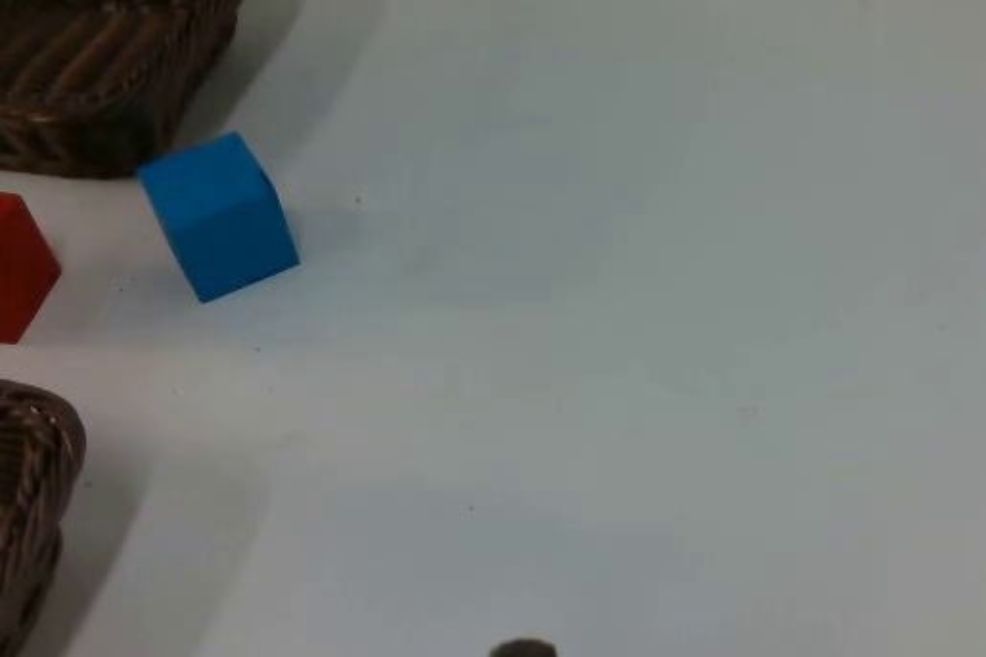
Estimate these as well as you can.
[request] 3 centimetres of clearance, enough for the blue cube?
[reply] no
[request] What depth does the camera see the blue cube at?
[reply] 52.3 centimetres
